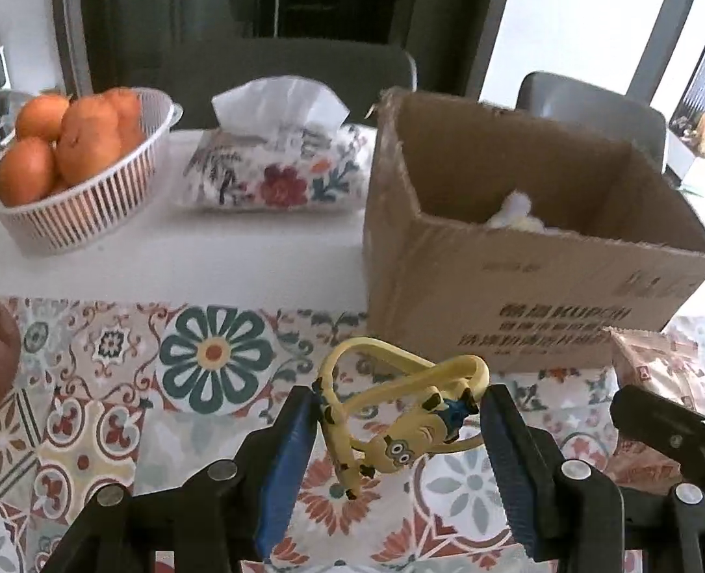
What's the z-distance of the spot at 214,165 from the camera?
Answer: 0.364 m
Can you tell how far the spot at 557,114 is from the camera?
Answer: 0.547 m
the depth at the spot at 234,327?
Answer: 0.309 m
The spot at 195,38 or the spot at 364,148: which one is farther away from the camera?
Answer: the spot at 195,38
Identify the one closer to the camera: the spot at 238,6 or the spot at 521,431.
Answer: the spot at 521,431
